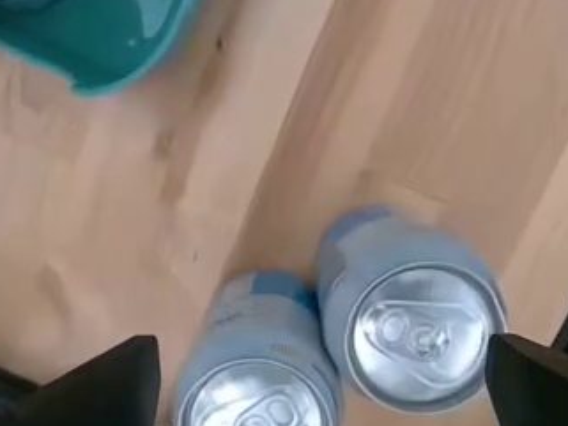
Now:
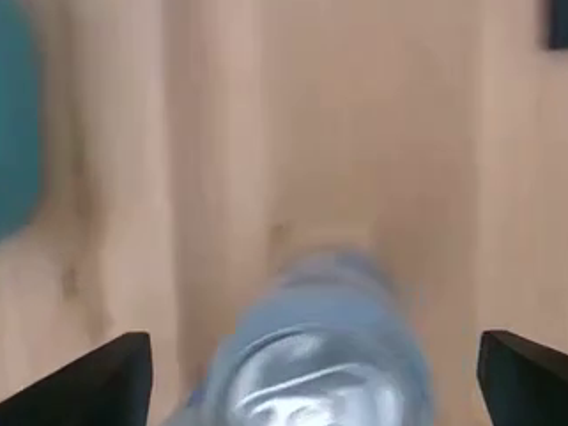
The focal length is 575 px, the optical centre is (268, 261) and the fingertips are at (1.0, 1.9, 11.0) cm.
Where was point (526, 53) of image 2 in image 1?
out of view
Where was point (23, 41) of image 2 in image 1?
out of view
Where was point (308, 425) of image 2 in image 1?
[417, 338]
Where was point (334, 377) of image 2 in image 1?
[455, 311]
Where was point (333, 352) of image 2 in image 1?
[463, 294]
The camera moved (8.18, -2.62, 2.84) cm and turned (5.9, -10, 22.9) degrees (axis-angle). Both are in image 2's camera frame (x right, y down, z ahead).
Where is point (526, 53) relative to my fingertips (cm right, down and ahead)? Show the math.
Match in image 1: out of view, so can't triangulate
Depth ≈ 24.1 cm
Right of the camera = (x − centre x) × depth / focal length = (526 − 268) × 24.1 / 575 = 10.8 cm
Down from the camera = (y − centre y) × depth / focal length = (53 − 261) × 24.1 / 575 = -8.7 cm
From the fingertips = (right, down, depth) − fingertips = (10.8, -8.7, 24.1) − (1.0, 1.9, 11.0) = (9.8, -10.6, 13.1) cm
Is that point where the fingertips would close? no
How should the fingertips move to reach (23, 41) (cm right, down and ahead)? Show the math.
Match in image 1: out of view, so can't triangulate
Depth ≈ 24.9 cm
Right of the camera = (x − centre x) × depth / focal length = (23 − 268) × 24.9 / 575 = -10.6 cm
Down from the camera = (y − centre y) × depth / focal length = (41 − 261) × 24.9 / 575 = -9.5 cm
From the fingertips = (right, down, depth) − fingertips = (-10.6, -9.5, 24.9) − (1.0, 1.9, 11.0) = (-11.6, -11.4, 13.9) cm
Is that point where the fingertips would close? no
